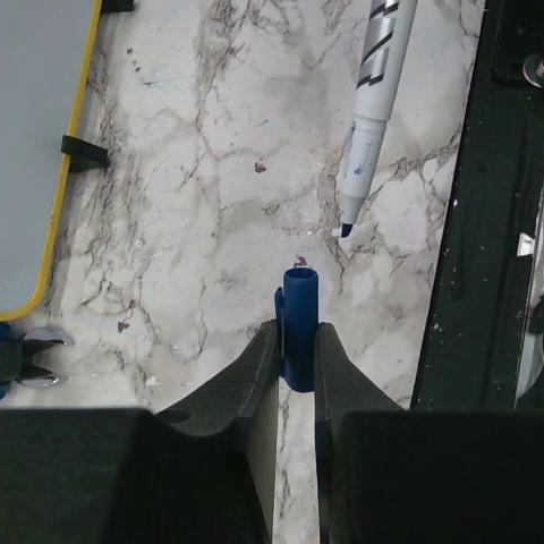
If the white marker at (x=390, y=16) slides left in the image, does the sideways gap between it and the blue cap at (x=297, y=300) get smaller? yes
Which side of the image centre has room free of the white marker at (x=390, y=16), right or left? left
